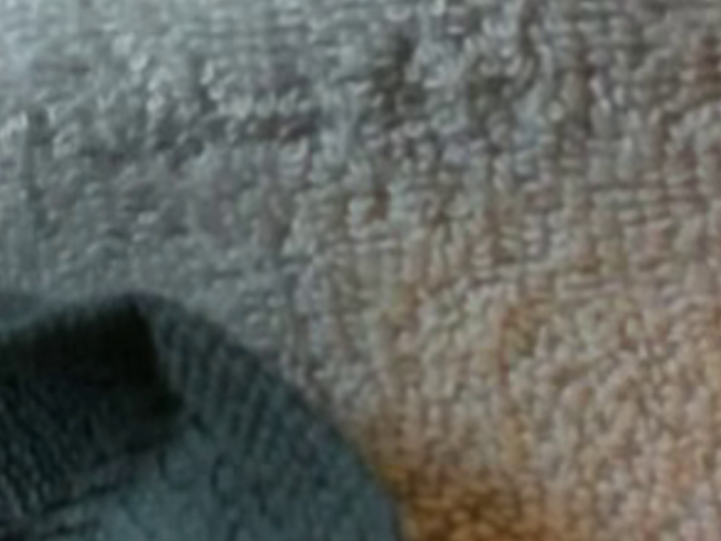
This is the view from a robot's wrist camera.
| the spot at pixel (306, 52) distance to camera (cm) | 13.2 |
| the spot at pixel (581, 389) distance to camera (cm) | 14.2 |
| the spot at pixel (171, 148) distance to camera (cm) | 13.7 |
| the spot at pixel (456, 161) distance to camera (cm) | 13.5 |
